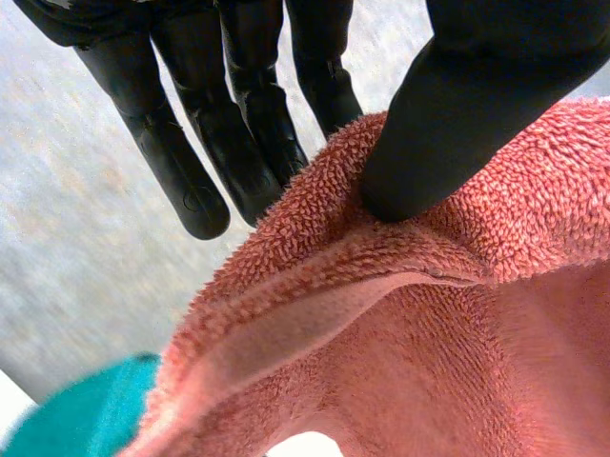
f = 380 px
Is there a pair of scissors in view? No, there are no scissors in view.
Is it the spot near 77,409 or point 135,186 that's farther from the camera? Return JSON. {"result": "point 135,186"}
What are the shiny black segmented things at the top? robot hand fingers
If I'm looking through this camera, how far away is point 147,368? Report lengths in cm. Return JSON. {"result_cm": 40.7}
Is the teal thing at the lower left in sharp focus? No, it's blurry.
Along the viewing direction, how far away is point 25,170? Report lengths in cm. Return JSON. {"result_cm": 59.1}
